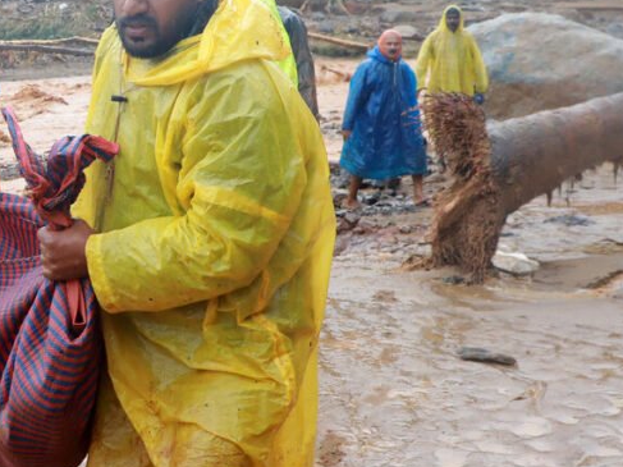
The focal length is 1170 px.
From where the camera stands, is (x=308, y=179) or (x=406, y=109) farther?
(x=406, y=109)

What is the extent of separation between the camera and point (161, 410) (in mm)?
2299

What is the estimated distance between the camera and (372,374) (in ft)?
16.0

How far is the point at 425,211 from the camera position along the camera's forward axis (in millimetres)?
9720

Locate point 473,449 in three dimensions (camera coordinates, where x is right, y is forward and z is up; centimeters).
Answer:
(56, 403, -74)

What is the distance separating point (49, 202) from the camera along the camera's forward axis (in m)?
2.19

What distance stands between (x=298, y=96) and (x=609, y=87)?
11.3 metres

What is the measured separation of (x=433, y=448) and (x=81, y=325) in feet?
6.89

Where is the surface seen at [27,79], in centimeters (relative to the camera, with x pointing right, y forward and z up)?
(-473, 1929, 256)

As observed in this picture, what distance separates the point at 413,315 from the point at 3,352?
12.4 ft

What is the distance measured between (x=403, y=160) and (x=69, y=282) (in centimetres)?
798

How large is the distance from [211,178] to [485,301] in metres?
4.35

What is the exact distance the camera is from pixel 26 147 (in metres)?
2.26

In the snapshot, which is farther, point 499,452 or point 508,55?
point 508,55

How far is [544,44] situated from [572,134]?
6163 mm

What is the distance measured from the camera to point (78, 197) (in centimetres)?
239

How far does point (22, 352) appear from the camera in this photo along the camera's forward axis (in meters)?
2.24

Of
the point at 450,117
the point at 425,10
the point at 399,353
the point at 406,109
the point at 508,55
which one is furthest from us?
the point at 425,10

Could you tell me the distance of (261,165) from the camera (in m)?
2.16

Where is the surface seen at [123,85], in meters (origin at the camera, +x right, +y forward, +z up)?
(-0.37, 2.31, 0.29)

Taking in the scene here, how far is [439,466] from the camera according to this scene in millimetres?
3872

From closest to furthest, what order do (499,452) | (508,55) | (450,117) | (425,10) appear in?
(499,452) < (450,117) < (508,55) < (425,10)

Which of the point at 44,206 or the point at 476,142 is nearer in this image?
the point at 44,206
